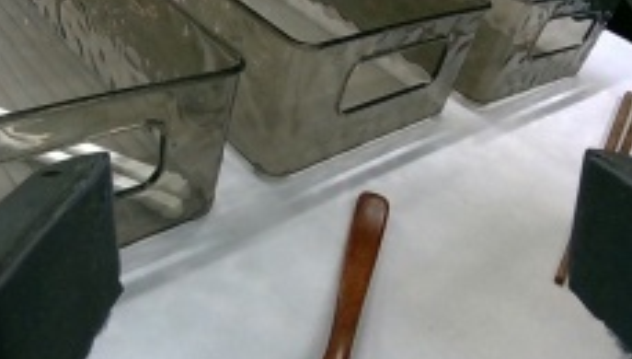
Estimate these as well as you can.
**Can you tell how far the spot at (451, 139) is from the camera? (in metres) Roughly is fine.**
0.36m

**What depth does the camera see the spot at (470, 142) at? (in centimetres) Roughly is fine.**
37cm

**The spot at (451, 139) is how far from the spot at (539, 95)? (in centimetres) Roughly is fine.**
12cm

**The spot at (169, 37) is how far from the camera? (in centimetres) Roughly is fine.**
25cm

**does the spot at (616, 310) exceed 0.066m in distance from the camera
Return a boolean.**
true

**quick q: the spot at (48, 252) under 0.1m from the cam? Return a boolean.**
true

